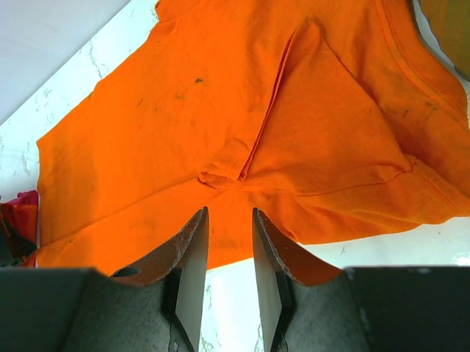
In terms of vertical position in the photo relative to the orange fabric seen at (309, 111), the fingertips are further down.
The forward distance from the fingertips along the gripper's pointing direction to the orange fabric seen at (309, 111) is 12.7 centimetres.
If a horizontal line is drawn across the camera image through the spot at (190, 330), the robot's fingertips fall above it.
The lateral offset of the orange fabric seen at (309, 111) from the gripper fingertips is 7.0 centimetres to the right.
